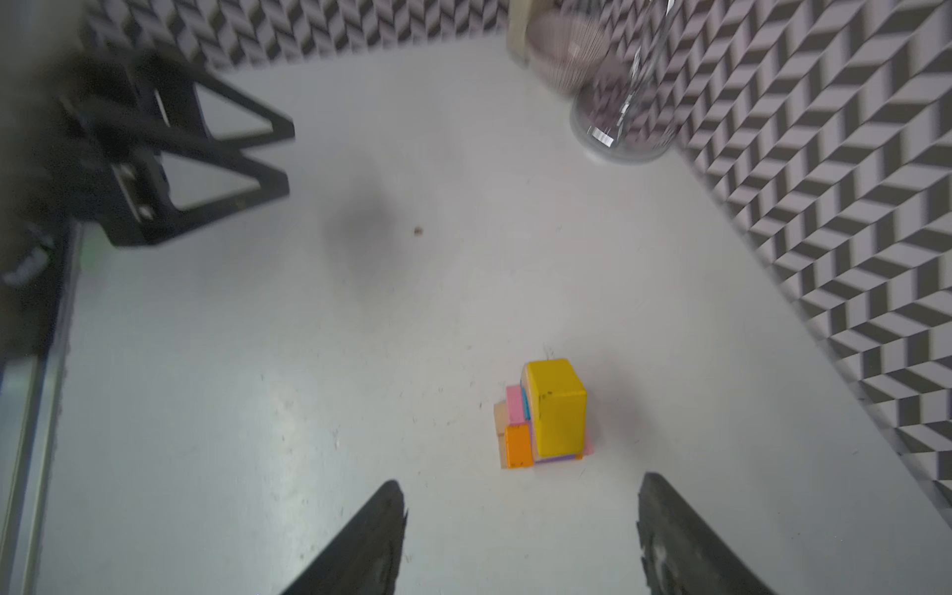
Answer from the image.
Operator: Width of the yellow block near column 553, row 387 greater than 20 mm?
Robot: Yes.
